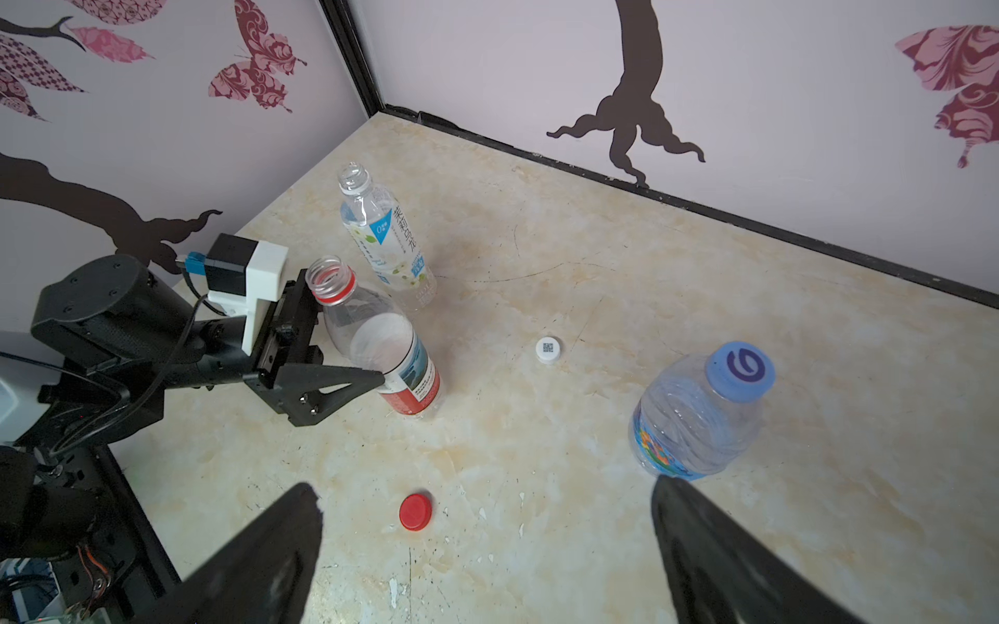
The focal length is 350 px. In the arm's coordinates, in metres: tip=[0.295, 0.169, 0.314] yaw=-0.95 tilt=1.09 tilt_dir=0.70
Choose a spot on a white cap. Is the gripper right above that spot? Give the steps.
White cap: pixel (546, 349)
Where the gripper would land: (534, 551)
Offset right in the picture ~ 0.029 m
Offset up in the picture ~ 0.190 m
Picture right, in the arm's axes = (cos(yaw), sin(yaw)) = (cos(-0.95), sin(-0.95)) = (0.582, -0.813)
Picture up, in the arm's axes = (-sin(yaw), cos(yaw)) = (0.813, 0.582)
Move = offset right * picture right + offset up * picture up = 0.029 * (0.582, -0.813) + 0.190 * (0.813, 0.582) = (0.171, 0.087) m
Target = tip + move = (0.295, 0.169) + (0.171, 0.087) = (0.466, 0.256) m
Length of the move = sqrt(0.171**2 + 0.087**2) = 0.192 m
Lined up (within 0.02 m)? 0.192 >= 0.02, so no
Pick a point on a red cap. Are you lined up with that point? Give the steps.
Red cap: pixel (414, 510)
Where the gripper would land: (534, 551)
Offset right in the picture ~ -0.120 m
Offset up in the picture ~ 0.032 m
Picture right, in the arm's axes = (cos(yaw), sin(yaw)) = (cos(-0.95), sin(-0.95)) = (0.582, -0.813)
Picture up, in the arm's axes = (-sin(yaw), cos(yaw)) = (0.813, 0.582)
Move = offset right * picture right + offset up * picture up = -0.120 * (0.582, -0.813) + 0.032 * (0.813, 0.582) = (-0.044, 0.116) m
Target = tip + move = (0.295, 0.169) + (-0.044, 0.116) = (0.251, 0.285) m
Length of the move = sqrt((-0.044)**2 + 0.116**2) = 0.124 m
Lined up (within 0.02 m)? 0.124 >= 0.02, so no
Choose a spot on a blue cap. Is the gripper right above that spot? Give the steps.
Blue cap: pixel (740, 371)
Where the gripper would land: (534, 551)
Offset right in the picture ~ 0.132 m
Offset up in the picture ~ 0.074 m
Picture right, in the arm's axes = (cos(yaw), sin(yaw)) = (cos(-0.95), sin(-0.95)) = (0.582, -0.813)
Picture up, in the arm's axes = (-sin(yaw), cos(yaw)) = (0.813, 0.582)
Move = offset right * picture right + offset up * picture up = 0.132 * (0.582, -0.813) + 0.074 * (0.813, 0.582) = (0.137, -0.064) m
Target = tip + move = (0.295, 0.169) + (0.137, -0.064) = (0.432, 0.105) m
Length of the move = sqrt(0.137**2 + (-0.064)**2) = 0.151 m
Lined up (within 0.02 m)? 0.151 >= 0.02, so no
